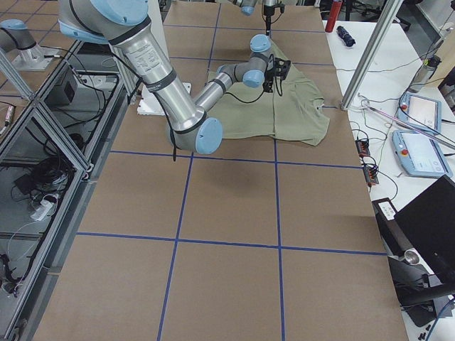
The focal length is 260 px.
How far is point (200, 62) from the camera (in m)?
1.70
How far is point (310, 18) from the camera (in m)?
2.06
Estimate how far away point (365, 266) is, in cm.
96.7
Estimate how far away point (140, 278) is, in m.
0.94
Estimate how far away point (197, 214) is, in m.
1.09
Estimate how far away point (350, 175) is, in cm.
119.3
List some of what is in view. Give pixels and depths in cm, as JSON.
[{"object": "white power strip", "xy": [45, 206], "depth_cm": 184.3}, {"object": "aluminium frame post", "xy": [387, 15], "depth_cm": 102.7}, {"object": "grey water bottle", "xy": [429, 65], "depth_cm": 155.5}, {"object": "red bottle", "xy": [334, 11], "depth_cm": 197.5}, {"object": "black control box", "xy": [63, 91], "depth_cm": 238.9}, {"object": "orange black electronics board", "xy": [362, 147], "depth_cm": 137.4}]
